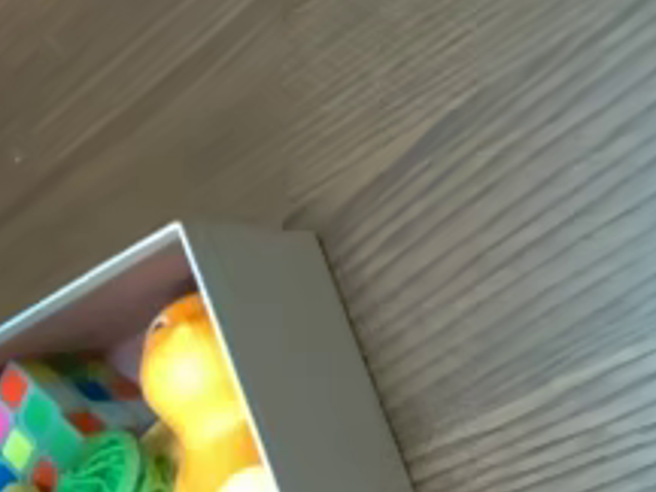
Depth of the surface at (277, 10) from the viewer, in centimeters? 46.5 cm
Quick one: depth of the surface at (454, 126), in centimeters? 41.4 cm
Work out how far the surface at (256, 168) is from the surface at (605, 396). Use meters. 0.193 m
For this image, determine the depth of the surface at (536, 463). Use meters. 0.387 m
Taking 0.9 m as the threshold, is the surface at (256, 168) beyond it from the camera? no
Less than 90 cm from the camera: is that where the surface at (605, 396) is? yes
